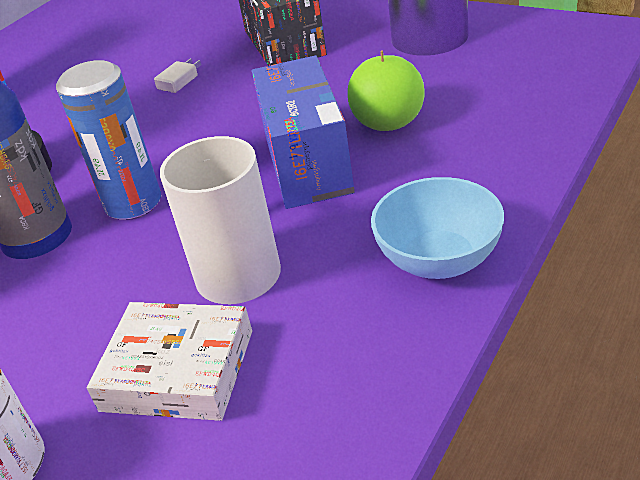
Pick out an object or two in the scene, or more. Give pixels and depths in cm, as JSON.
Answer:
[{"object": "plug", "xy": [177, 76], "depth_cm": 88.4}, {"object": "mug", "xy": [222, 218], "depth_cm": 56.4}]

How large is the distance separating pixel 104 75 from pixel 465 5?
0.41 m

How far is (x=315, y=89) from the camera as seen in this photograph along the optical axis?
699 millimetres

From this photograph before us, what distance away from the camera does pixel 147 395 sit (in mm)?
528

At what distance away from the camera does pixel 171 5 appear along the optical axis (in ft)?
3.53

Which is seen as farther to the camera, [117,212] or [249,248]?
[117,212]

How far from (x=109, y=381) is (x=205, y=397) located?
6.9 centimetres

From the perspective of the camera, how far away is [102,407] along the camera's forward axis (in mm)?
548

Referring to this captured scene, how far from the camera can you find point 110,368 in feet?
1.79

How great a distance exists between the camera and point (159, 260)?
0.67 meters

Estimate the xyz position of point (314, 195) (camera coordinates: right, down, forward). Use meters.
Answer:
(-0.005, -0.038, 0.695)

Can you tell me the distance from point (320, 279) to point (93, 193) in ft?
0.86

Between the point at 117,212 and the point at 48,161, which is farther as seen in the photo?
the point at 48,161

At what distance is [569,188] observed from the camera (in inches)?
26.30

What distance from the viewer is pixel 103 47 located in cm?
100.5

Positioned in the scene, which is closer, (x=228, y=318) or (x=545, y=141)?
(x=228, y=318)

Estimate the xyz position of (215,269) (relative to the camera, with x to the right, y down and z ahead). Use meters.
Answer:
(-0.077, 0.022, 0.594)

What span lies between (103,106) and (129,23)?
1.476ft
